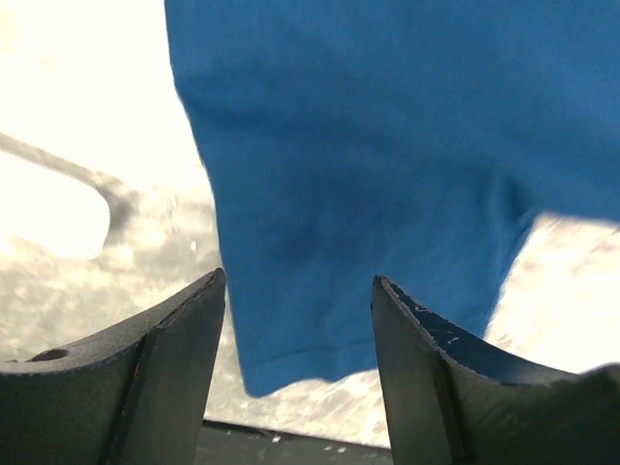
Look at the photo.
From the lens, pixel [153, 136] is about 20 cm away.
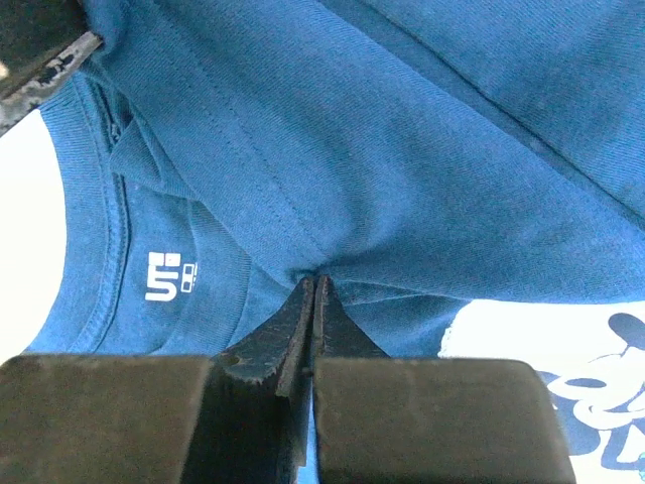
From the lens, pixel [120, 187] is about 14 cm away.
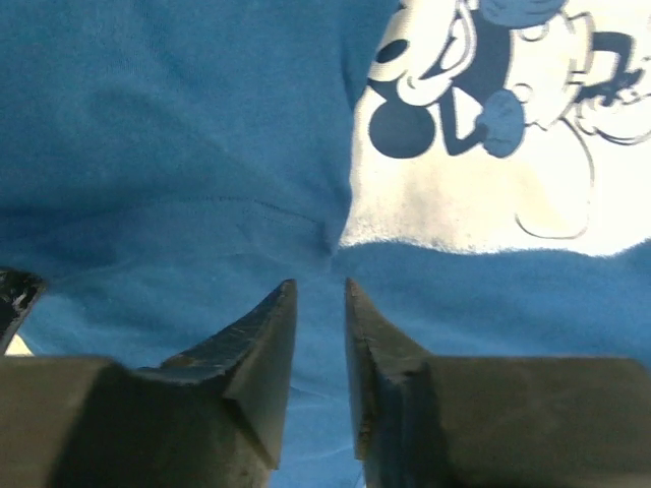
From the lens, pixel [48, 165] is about 17 cm away.
